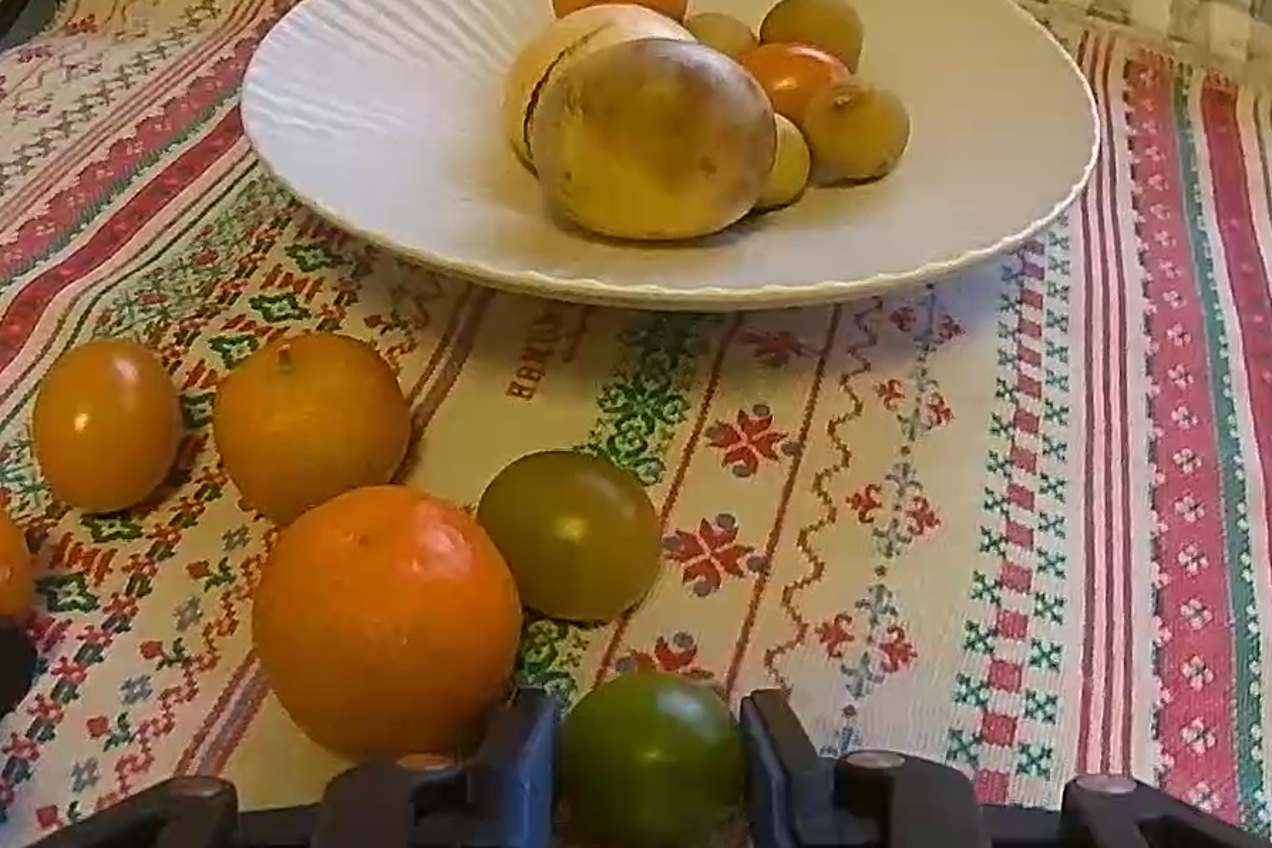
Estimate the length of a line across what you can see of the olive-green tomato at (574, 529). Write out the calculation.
Physical size ≈ 3.2 cm
Edge pixels: (533, 453), (622, 615)
Size in pixels = √((622 − 533)² + (615 − 453)²) = 185 px
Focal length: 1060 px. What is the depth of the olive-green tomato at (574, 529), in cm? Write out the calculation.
Distance = focal length × physical size / size in pixels = 1060 × 3.2 / 185 = 18.3 cm
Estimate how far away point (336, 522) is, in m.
0.16
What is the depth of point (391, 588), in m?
0.15
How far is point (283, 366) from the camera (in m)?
0.19
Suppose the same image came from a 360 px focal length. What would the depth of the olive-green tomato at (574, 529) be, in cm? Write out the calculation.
Distance = focal length × physical size / size in pixels = 360 × 3.2 / 185 = 6.2 cm
